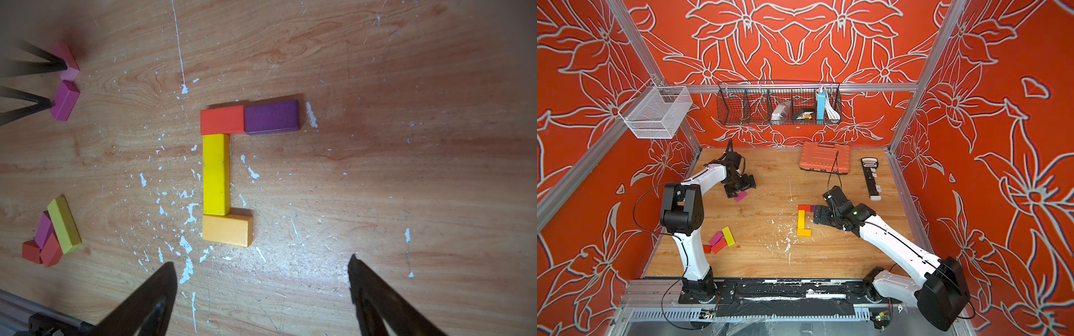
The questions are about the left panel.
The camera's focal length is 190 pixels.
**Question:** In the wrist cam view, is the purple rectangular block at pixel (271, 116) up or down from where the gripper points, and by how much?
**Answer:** 4.0 centimeters up

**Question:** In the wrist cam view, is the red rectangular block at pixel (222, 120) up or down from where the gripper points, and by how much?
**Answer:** 3.2 centimeters up

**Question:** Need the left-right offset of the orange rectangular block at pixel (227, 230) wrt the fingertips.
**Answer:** 4.3 centimeters left

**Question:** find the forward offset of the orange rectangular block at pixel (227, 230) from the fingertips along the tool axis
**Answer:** roughly 10.1 centimeters

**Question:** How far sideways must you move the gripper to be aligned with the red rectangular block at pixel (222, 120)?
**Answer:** 4.9 centimeters left

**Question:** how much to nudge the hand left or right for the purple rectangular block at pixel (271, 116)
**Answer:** 0.7 centimeters right

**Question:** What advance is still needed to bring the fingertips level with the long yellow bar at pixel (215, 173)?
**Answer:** roughly 13.4 centimeters

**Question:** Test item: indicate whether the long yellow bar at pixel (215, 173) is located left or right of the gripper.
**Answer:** left

